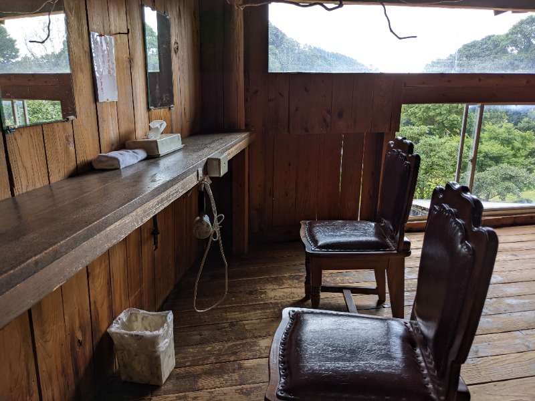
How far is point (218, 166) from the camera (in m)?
1.797
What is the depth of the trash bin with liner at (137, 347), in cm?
171.5
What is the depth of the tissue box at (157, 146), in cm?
173.9
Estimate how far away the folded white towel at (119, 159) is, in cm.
149.5
